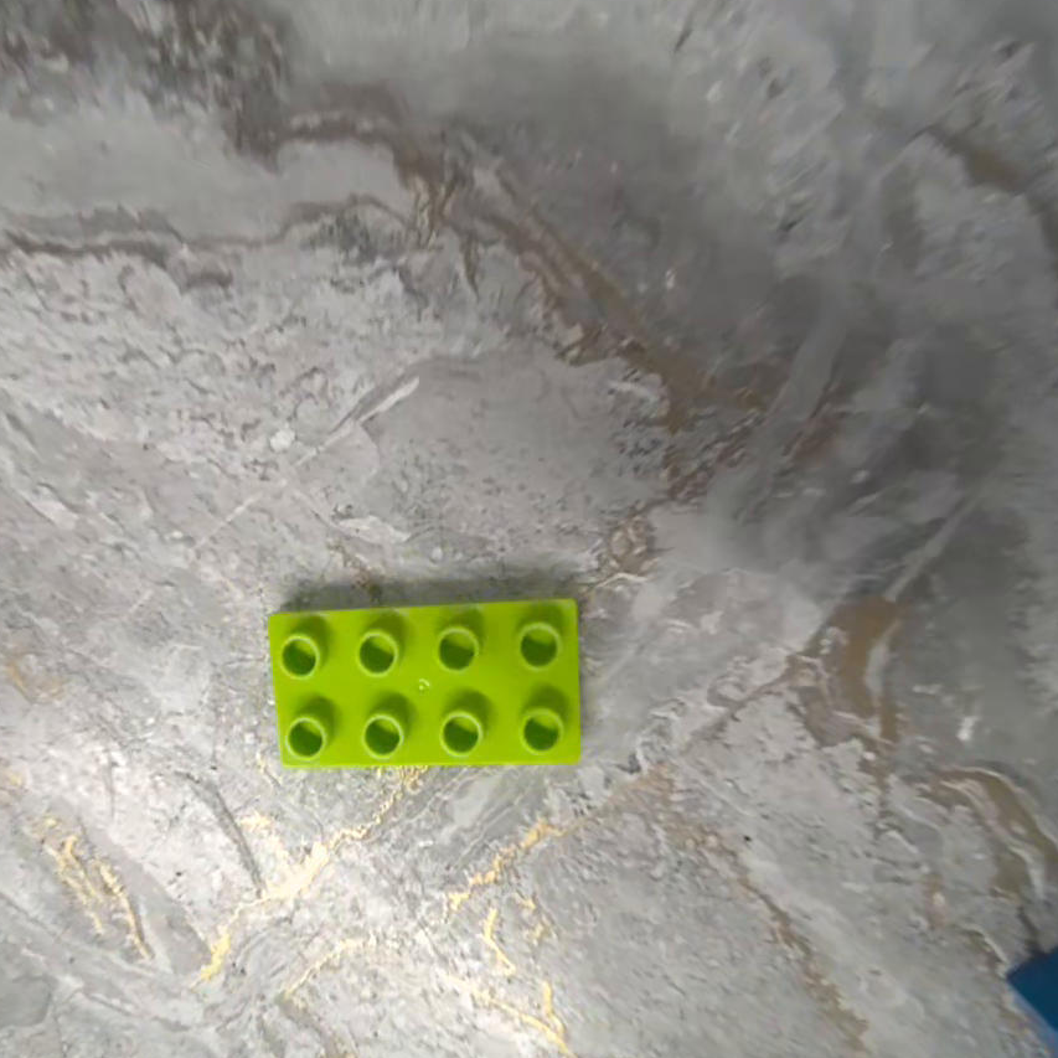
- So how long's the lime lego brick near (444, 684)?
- 6.2 centimetres
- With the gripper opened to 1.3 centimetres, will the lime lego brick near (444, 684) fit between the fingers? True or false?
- false
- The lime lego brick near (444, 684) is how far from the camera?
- 17.1 centimetres
